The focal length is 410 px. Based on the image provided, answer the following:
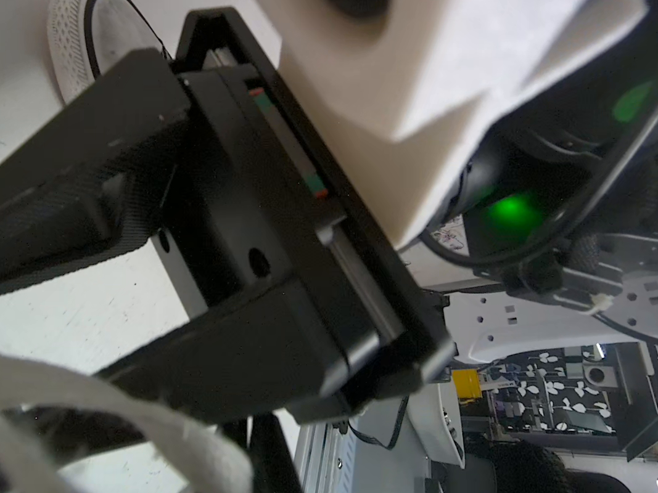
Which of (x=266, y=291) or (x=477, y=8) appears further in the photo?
(x=266, y=291)

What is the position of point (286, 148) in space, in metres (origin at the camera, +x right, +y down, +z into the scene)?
(-0.010, -0.020, 0.090)

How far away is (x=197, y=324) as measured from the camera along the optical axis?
0.079 metres

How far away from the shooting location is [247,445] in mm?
84

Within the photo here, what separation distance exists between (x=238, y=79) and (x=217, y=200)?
0.027 meters

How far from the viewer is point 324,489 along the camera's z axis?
0.453 metres

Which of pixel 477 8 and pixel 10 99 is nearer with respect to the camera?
pixel 477 8

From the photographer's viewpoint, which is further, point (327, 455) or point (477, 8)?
point (327, 455)

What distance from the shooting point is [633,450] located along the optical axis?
0.929 metres

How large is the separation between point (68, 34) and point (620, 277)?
27.3 centimetres

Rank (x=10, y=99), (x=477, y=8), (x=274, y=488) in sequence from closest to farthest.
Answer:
(x=477, y=8) < (x=274, y=488) < (x=10, y=99)

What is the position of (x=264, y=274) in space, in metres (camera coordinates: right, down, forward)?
(-0.015, 0.006, 0.092)

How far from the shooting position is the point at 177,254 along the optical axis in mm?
111

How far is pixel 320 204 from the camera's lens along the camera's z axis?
0.283 feet

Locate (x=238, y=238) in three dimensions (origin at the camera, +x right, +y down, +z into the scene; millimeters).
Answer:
(-21, -2, 92)

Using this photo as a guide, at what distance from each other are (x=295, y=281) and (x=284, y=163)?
24mm

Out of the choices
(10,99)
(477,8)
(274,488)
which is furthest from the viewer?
(10,99)

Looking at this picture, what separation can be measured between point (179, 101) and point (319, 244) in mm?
42

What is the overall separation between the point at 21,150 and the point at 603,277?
21.2 cm

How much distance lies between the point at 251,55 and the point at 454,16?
6.7cm

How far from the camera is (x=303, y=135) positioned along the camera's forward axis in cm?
9.1

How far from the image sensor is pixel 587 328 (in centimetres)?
42.5

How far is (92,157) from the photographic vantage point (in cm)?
7.6
